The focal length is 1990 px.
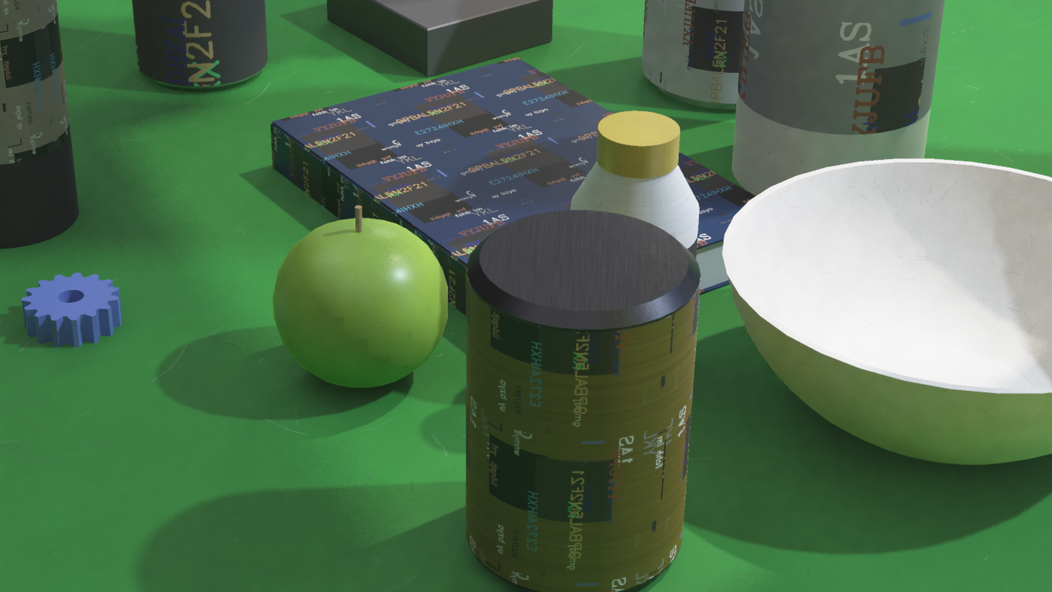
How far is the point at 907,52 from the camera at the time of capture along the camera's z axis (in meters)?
0.860

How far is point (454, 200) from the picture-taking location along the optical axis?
84.8 centimetres

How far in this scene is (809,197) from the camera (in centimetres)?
79.1

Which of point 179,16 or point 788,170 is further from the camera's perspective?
point 179,16

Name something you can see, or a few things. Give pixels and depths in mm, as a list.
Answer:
- bowl (907,303): 801 mm
- can (578,400): 609 mm

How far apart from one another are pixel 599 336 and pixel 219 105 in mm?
436

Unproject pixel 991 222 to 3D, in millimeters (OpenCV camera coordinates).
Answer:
(188, -30, 802)

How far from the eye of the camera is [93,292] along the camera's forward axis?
0.796 meters

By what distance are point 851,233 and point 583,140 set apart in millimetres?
152

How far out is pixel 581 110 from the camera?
0.929m

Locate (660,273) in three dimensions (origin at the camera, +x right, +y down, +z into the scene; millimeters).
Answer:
(42, -7, 618)

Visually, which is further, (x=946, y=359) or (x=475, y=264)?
(x=946, y=359)

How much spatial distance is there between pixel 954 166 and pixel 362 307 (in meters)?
0.252

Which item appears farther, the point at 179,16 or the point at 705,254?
the point at 179,16

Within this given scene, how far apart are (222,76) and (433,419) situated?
31.4 centimetres

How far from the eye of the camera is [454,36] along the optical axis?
1016mm

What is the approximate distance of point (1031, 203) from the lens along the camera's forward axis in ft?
2.609

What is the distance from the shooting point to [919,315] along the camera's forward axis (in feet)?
2.622
